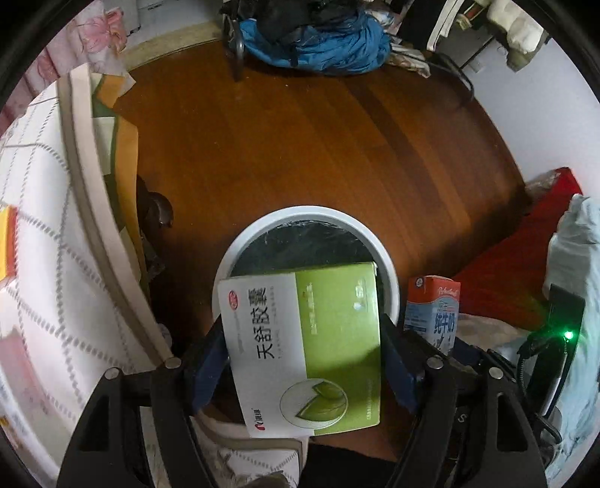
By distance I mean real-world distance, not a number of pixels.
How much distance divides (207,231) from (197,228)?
28 mm

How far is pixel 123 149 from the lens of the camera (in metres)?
0.216

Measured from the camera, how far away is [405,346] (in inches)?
3.29

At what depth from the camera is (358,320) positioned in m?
0.094

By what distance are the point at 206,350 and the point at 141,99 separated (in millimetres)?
915

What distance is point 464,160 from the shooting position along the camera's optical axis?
0.826 m

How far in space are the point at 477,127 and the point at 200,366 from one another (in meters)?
1.650

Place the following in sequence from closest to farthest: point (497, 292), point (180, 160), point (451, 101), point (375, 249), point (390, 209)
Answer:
1. point (375, 249)
2. point (497, 292)
3. point (180, 160)
4. point (390, 209)
5. point (451, 101)

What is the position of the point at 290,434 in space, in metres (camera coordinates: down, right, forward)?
(0.088, -0.006, 0.089)

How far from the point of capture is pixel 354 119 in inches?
27.23

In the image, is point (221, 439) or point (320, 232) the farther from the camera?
point (320, 232)

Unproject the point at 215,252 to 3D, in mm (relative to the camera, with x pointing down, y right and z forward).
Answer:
(-8, -212, 531)

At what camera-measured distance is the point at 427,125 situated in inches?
31.34

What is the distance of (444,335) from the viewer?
6.94 inches

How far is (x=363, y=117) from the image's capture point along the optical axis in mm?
703

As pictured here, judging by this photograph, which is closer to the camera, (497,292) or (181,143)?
(497,292)

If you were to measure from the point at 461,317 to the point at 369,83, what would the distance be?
3.092 feet
